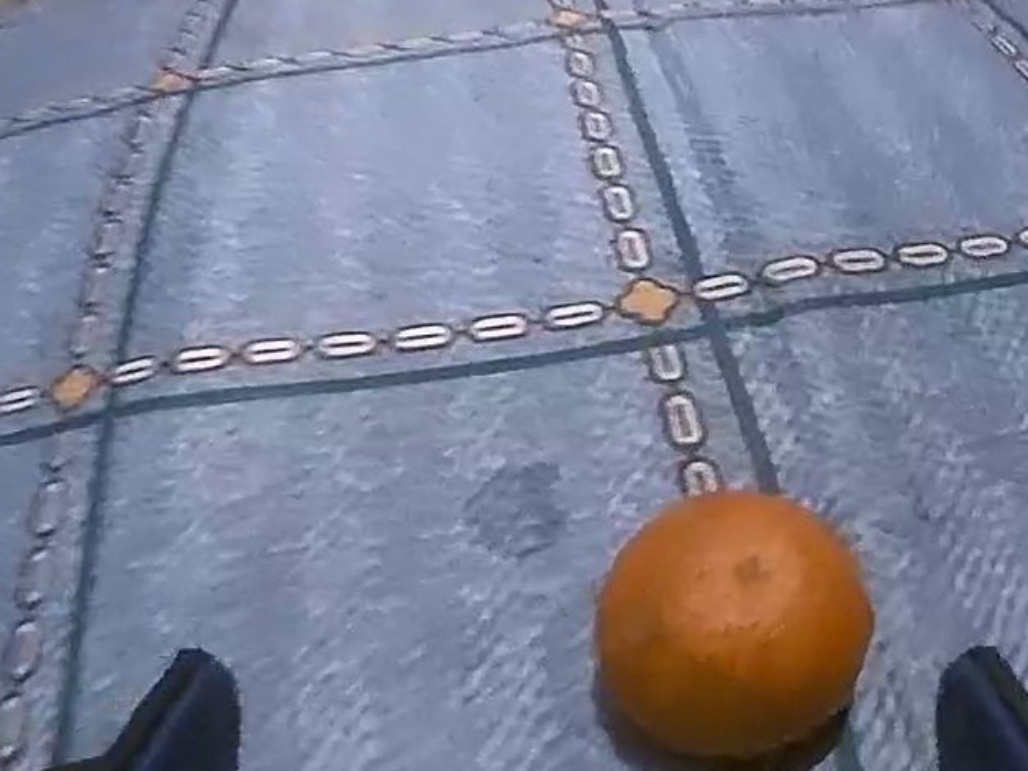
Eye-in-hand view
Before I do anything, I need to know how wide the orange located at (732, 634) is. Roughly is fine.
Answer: About 4 cm.
